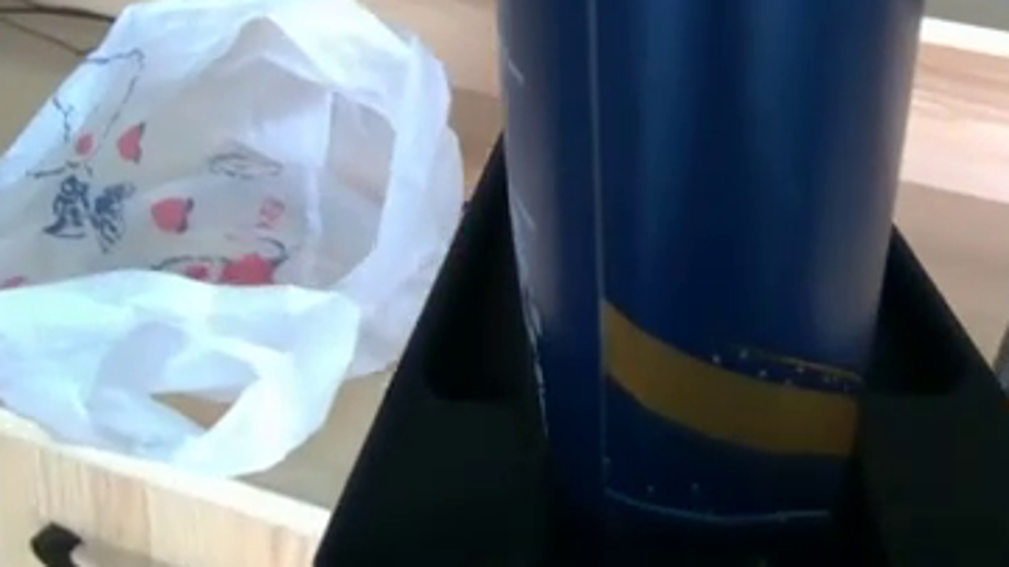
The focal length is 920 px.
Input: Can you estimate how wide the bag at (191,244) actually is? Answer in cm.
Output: Around 29 centimeters across.
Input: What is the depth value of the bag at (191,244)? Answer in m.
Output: Estimated at 0.54 meters.
